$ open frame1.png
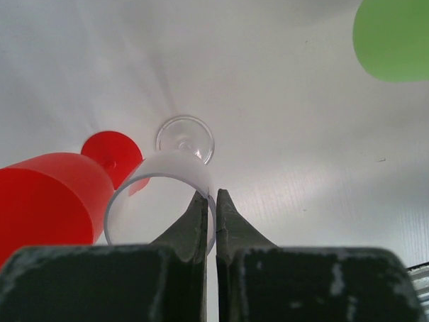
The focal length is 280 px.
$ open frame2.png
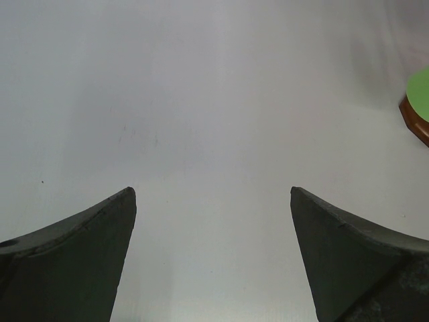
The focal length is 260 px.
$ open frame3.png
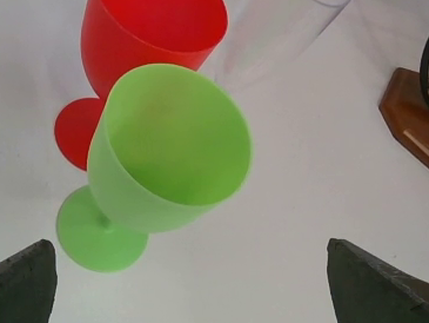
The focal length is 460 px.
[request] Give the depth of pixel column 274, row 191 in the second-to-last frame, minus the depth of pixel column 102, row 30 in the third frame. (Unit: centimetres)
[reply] 12.5 centimeters.
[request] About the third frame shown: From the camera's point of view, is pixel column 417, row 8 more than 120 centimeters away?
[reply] No.
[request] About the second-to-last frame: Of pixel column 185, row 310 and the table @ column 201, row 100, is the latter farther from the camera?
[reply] Yes.
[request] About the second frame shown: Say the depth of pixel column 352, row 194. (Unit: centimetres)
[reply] 41.2 centimeters.
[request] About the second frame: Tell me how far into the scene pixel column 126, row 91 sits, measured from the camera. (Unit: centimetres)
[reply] 37.4 centimeters.
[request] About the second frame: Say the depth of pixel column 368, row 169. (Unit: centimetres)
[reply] 43.2 centimeters.
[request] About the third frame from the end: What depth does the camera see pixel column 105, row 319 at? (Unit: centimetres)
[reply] 2.9 centimeters.
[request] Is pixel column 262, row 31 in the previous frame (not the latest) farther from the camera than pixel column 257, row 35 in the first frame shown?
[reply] Yes.
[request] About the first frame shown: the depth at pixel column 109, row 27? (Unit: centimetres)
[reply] 29.9 centimeters.
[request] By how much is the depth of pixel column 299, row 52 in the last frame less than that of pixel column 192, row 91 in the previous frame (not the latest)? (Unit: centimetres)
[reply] 8.6 centimeters.
